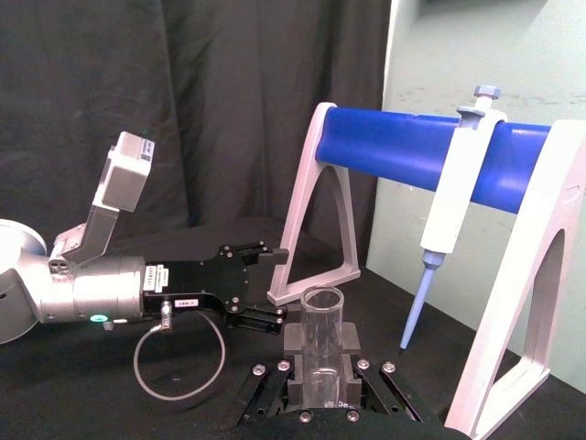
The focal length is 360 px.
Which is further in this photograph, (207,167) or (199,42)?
(207,167)

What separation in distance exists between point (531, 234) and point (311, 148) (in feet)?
0.915

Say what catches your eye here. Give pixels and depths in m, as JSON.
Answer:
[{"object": "tube", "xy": [320, 342], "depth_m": 0.137}]

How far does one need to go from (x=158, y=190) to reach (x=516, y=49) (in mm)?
719

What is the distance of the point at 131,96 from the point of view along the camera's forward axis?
645 mm

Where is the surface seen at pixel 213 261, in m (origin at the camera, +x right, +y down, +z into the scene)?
(-0.081, 0.042, 0.373)

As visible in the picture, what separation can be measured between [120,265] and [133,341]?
6.57 inches

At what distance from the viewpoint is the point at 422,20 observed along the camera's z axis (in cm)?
76.8

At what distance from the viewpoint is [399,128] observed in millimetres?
375

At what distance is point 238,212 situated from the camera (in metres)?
0.864

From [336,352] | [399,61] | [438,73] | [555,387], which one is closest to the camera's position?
[336,352]

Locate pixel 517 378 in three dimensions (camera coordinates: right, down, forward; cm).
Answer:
(23.9, 16.7, 37.8)

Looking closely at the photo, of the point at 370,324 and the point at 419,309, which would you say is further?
the point at 370,324

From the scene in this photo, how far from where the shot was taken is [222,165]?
0.800 meters

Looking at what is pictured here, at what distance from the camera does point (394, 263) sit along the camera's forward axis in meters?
1.016

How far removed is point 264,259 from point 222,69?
1.587 feet

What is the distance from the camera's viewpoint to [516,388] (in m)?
0.371

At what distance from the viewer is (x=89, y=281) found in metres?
0.306
